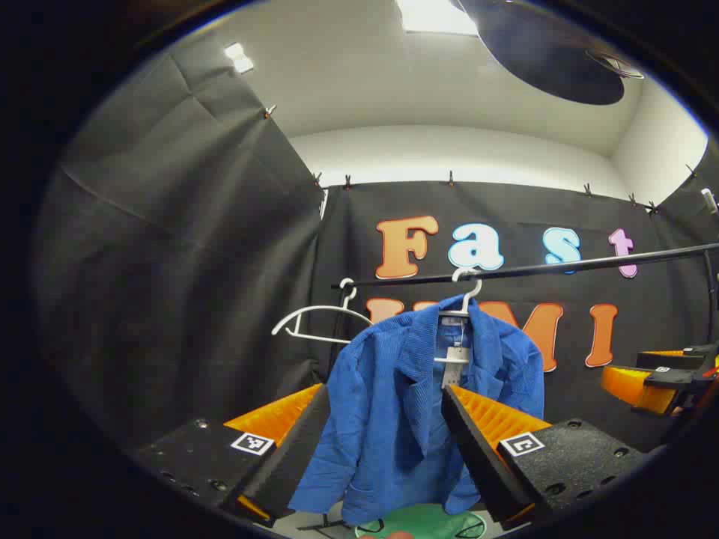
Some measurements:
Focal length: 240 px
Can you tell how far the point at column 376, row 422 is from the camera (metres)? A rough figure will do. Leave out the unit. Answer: 0.29
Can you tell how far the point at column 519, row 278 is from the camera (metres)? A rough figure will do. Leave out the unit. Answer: 0.73
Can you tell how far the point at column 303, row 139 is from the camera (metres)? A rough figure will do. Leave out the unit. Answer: 2.04
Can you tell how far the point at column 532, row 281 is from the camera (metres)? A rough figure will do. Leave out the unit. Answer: 0.71
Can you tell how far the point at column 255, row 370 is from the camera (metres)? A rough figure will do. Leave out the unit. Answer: 0.71
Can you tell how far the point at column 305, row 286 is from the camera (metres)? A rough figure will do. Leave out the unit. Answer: 1.03
